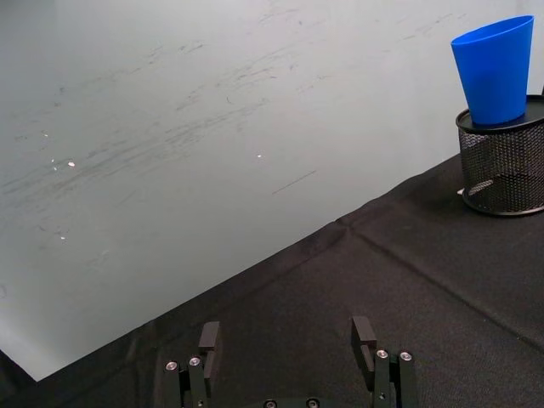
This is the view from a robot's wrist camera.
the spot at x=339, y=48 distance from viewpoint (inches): 27.1
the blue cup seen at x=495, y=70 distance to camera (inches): 11.3
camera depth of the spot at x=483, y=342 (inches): 9.2
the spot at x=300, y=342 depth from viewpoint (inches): 11.5
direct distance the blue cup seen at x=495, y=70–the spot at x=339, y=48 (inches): 17.7
